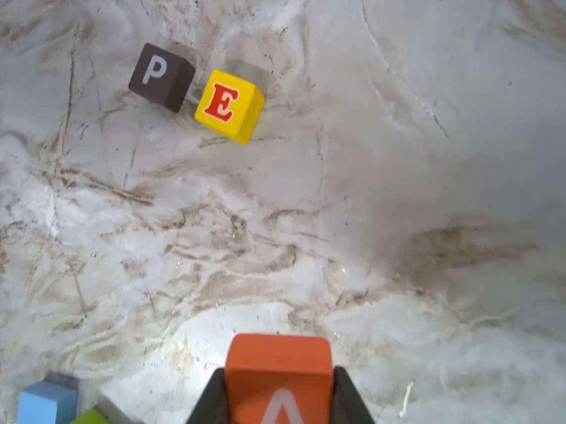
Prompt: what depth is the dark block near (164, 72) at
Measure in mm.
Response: It's 188 mm away.

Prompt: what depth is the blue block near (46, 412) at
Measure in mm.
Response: It's 192 mm away.

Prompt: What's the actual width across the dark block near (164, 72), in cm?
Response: Somewhere near 3.3 cm.

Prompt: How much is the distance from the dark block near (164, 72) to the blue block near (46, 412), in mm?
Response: roughly 208 mm

